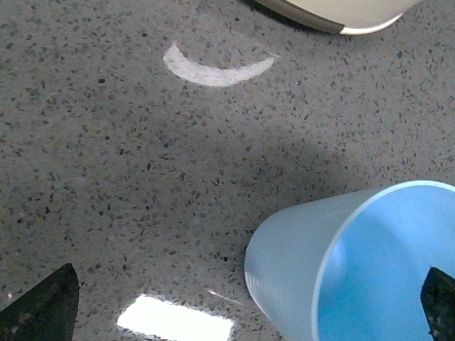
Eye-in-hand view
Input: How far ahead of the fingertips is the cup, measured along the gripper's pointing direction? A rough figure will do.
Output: ~8 centimetres.
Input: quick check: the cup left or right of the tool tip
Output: Right.
